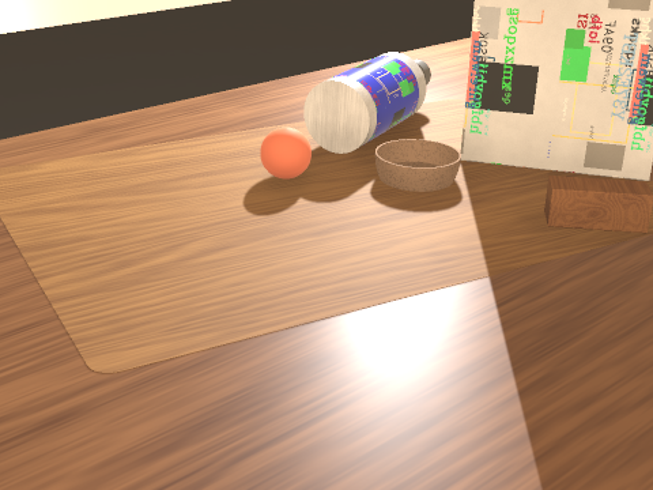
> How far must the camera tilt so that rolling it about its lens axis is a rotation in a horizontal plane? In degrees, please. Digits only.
65
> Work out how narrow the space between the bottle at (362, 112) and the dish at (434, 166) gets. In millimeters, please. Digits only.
22
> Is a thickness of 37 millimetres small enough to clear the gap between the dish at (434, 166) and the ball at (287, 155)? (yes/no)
yes
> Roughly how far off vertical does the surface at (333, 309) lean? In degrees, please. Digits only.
89
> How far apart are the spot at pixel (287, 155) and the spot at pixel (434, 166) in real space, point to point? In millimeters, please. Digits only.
136
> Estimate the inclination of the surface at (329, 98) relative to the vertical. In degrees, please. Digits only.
0
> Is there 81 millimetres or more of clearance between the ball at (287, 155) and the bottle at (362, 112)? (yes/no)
no
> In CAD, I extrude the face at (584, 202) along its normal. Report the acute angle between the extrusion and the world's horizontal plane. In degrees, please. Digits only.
0
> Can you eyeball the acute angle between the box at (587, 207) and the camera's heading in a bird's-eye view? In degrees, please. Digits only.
84
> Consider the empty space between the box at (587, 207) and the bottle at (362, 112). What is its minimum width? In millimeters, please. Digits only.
171
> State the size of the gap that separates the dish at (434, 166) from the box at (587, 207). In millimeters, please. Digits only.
80
